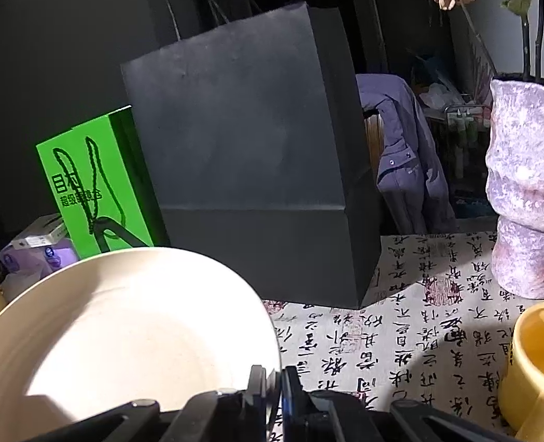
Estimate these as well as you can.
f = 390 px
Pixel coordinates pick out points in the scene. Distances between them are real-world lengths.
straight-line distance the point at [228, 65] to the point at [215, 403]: 13.8 inches
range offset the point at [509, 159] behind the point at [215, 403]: 9.8 inches
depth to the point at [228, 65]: 14.6 inches
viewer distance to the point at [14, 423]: 6.2 inches
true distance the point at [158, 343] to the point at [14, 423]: 4.0 inches
